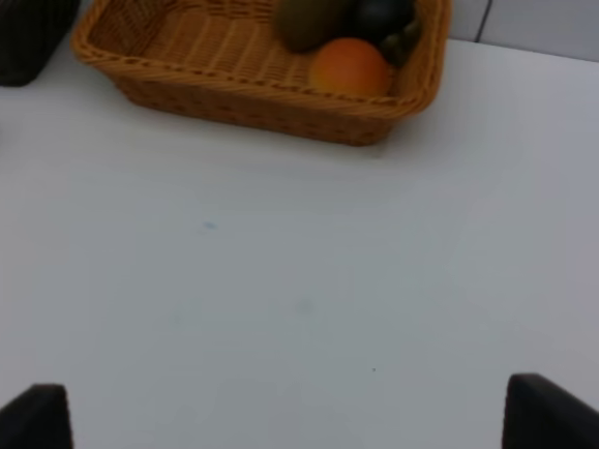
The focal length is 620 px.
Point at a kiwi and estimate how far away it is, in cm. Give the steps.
Location: (305, 23)
Edge pixels: (275, 25), (341, 25)
Size in pixels = 341 - 275 = 66 px
True size: about 6.3 cm
Depth = focal length * true size / size in pixels = 620 * 6.3 / 66 = 59.2 cm
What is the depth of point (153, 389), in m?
0.405
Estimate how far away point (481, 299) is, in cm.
45.3
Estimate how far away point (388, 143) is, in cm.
55.8
